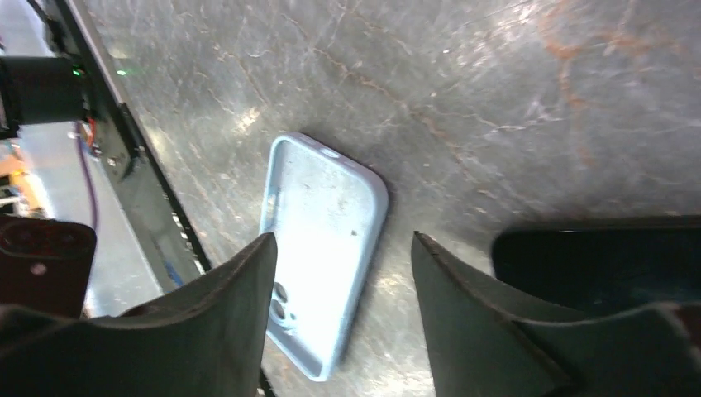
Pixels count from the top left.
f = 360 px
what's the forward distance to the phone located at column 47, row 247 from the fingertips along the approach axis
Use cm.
1.7 cm.

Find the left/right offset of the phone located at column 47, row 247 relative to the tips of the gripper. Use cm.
15.4 cm left.

